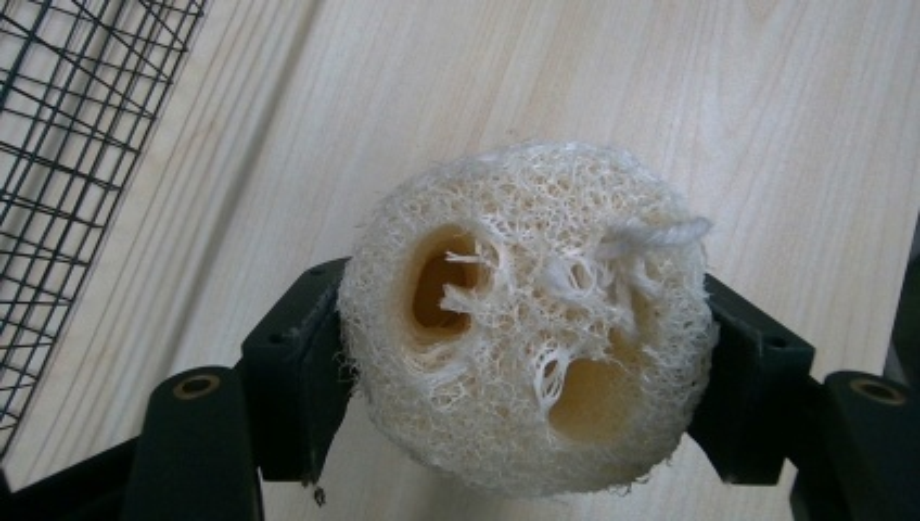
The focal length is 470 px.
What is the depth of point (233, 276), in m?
0.15
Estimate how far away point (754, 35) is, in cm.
16.5
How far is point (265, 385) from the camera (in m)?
0.07
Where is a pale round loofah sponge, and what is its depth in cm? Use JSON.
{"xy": [528, 328], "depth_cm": 7.1}
